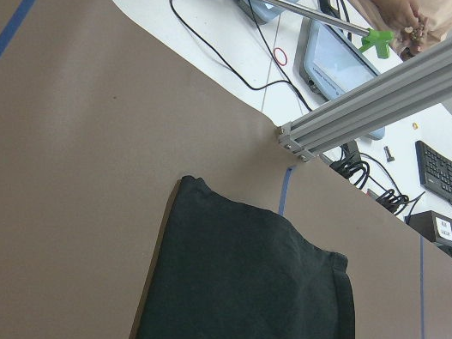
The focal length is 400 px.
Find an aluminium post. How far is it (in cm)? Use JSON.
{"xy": [389, 93], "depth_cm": 48.8}
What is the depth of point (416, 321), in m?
0.740
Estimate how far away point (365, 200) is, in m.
0.734
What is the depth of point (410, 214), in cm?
103.1
